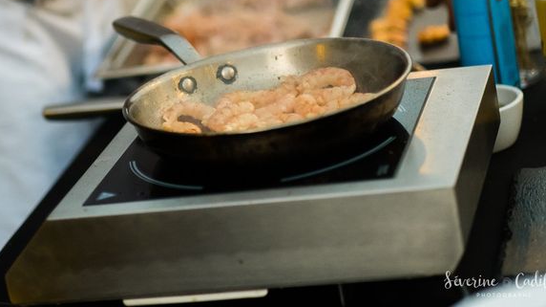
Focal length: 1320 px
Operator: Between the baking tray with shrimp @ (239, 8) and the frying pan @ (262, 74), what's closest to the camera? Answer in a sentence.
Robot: Between the baking tray with shrimp @ (239, 8) and the frying pan @ (262, 74), the one more in the foreground is the frying pan.
